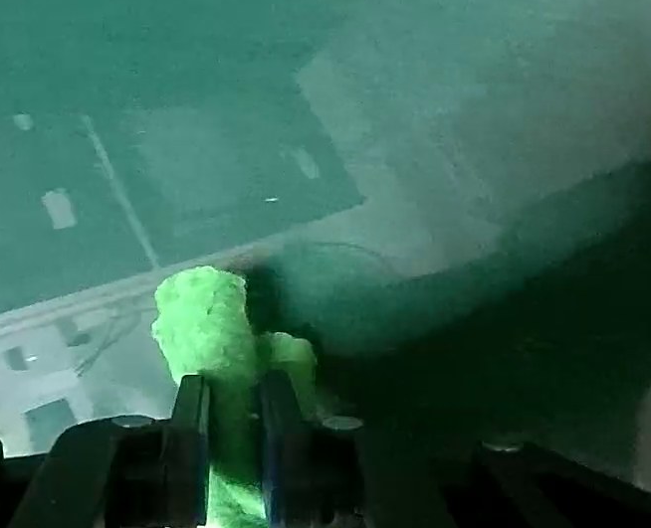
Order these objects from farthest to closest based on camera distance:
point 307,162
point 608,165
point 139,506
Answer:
point 307,162 → point 608,165 → point 139,506

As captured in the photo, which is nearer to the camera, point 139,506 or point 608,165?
point 139,506

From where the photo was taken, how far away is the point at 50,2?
0.695 feet

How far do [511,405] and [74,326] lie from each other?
0.155 m

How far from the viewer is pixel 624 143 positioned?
0.123 m

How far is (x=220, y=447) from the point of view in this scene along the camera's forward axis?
0.127 metres

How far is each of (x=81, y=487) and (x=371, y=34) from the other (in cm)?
10.8

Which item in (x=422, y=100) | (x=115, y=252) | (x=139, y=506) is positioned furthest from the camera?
(x=115, y=252)

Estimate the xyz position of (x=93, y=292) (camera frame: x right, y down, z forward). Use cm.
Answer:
(-7.4, 1.0, 23.0)

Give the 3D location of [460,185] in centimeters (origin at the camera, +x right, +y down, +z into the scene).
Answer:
(2.7, -1.5, 14.5)

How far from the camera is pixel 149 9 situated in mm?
186

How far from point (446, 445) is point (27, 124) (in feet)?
0.558

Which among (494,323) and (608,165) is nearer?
(608,165)

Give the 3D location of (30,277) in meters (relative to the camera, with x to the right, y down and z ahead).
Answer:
(-0.106, 0.006, 0.253)

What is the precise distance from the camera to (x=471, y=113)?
14.0 cm

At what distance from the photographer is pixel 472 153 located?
0.142 meters

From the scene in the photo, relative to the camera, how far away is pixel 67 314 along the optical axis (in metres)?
0.243

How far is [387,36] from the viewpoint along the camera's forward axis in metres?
0.147

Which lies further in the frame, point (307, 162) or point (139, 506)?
point (307, 162)

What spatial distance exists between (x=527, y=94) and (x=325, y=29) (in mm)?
48

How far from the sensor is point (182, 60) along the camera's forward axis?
183 mm

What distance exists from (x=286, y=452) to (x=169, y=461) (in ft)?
0.052

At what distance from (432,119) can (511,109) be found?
1.7 cm
